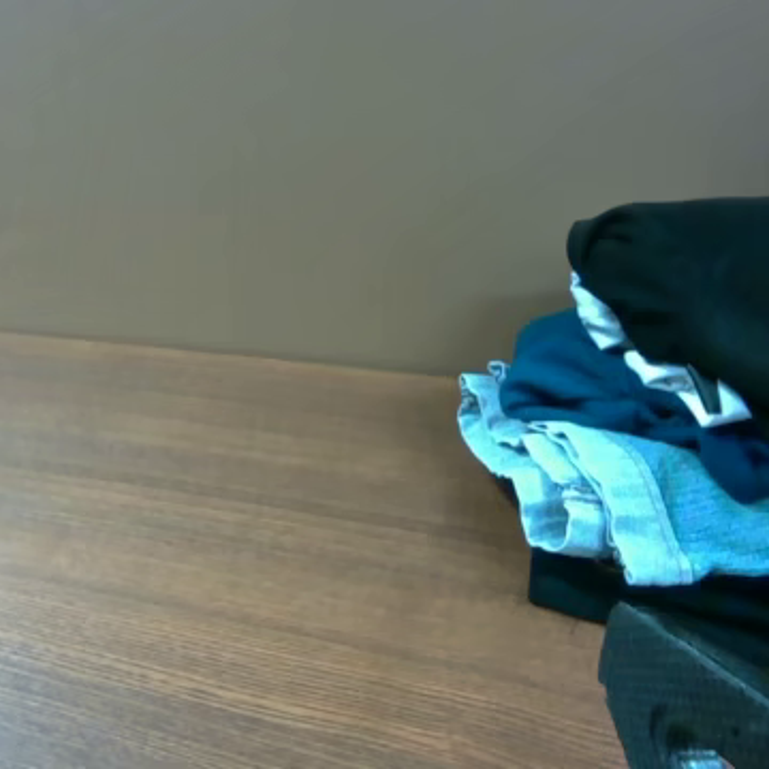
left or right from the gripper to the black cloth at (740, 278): right
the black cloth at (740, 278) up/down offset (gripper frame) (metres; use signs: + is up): -0.03
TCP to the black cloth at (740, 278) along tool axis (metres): 0.28
